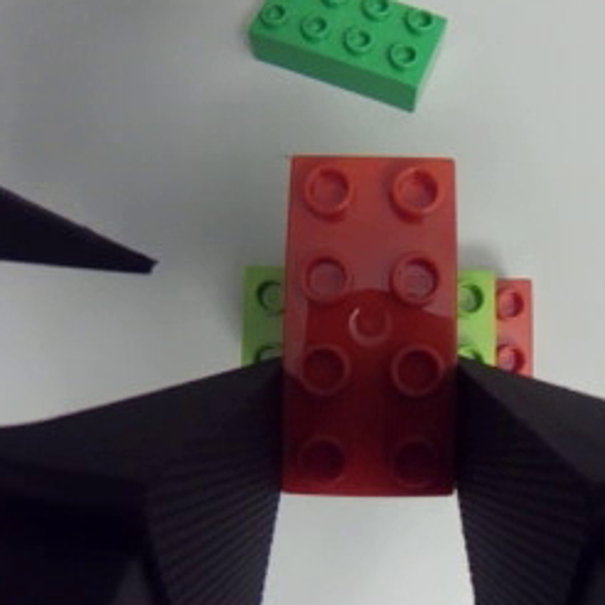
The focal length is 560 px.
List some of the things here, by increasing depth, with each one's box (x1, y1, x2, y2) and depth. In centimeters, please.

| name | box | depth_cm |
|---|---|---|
| lime green toy brick | [241, 266, 283, 364] | 13.2 |
| green toy brick | [241, 266, 497, 364] | 13.2 |

